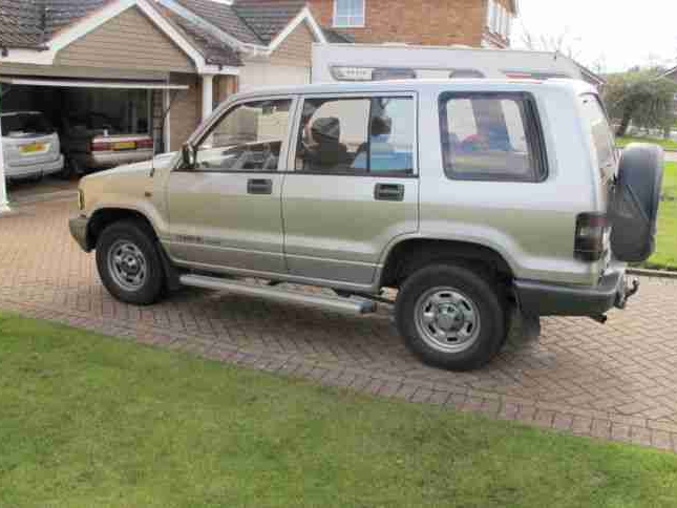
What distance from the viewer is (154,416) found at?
14.8 feet

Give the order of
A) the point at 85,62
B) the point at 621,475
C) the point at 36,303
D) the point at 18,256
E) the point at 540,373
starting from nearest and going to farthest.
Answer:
the point at 621,475 < the point at 540,373 < the point at 36,303 < the point at 18,256 < the point at 85,62

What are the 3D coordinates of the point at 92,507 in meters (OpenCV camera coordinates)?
(-1.22, 1.26, 3.52)

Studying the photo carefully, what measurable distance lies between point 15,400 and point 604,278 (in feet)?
13.5

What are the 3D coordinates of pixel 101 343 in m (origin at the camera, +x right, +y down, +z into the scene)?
(-1.93, 0.73, 5.74)

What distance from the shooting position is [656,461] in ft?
13.5

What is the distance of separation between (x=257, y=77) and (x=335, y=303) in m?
14.2

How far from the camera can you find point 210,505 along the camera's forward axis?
3557 mm

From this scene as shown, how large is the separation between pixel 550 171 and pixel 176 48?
12.3m

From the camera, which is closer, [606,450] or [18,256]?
[606,450]

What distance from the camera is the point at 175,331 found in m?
6.15

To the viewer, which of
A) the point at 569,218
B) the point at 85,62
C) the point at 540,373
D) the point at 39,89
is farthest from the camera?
the point at 39,89

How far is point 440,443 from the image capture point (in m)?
4.26

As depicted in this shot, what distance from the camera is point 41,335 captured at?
19.3 ft

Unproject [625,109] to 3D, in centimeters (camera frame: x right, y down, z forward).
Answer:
(1772, -893, 4399)

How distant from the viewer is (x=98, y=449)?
160 inches

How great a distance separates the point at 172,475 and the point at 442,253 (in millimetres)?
2511

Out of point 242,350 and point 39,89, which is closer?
point 242,350

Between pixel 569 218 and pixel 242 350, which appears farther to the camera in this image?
pixel 242 350

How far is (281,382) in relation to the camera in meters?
5.10

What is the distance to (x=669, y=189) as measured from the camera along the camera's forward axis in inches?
678

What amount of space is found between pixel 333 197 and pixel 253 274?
1.11 meters

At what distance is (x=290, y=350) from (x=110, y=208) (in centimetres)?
232
